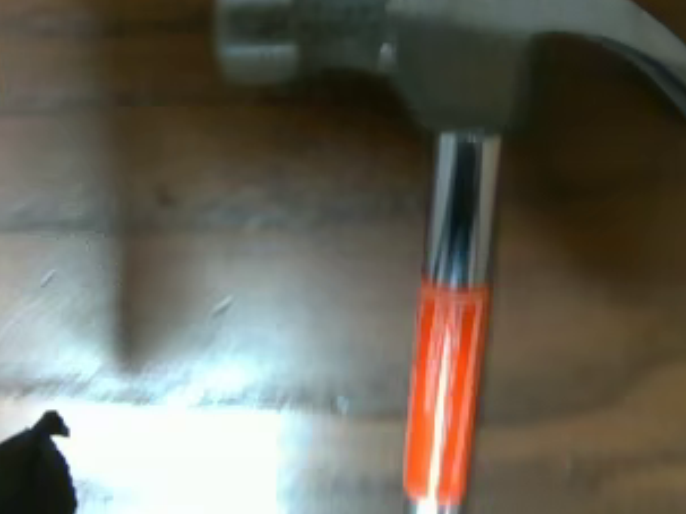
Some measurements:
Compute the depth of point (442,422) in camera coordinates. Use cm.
The camera is 10.5 centimetres from point (442,422).
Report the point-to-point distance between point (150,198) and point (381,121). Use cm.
My estimate is 3.5 centimetres.
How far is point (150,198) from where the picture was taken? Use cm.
10.8 centimetres from the camera.
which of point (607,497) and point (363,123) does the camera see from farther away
Point (607,497), I'd say.
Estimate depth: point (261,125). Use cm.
The camera is 10.3 centimetres from point (261,125).
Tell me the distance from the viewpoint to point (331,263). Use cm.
Roughly 11.1 centimetres.
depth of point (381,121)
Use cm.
Estimated at 10.3 centimetres.
